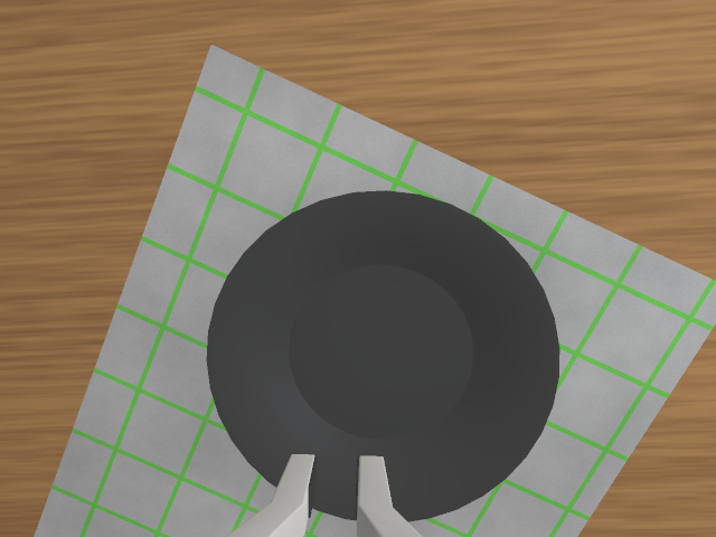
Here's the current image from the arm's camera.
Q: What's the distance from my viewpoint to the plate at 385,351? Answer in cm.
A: 23.6cm.
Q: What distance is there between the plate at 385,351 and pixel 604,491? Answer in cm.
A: 13.3cm.
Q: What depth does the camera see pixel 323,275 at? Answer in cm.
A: 22.9cm.
